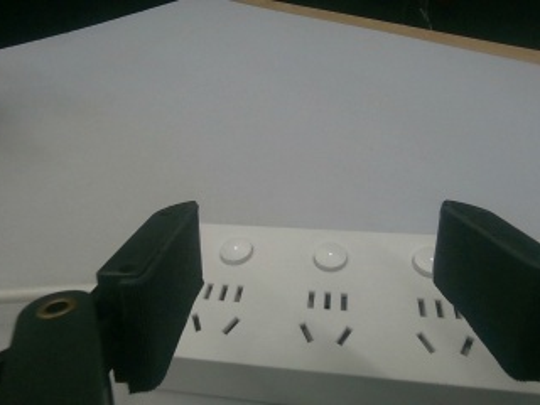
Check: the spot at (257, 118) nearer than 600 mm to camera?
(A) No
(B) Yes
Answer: (B) Yes
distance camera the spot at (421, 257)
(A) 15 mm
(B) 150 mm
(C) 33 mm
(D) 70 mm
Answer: (B) 150 mm
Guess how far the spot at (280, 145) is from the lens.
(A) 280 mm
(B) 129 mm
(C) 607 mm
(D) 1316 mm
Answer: (A) 280 mm
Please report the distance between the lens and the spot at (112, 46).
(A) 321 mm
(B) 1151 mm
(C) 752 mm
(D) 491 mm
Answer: (D) 491 mm
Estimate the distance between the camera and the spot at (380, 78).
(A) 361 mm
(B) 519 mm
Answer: (A) 361 mm
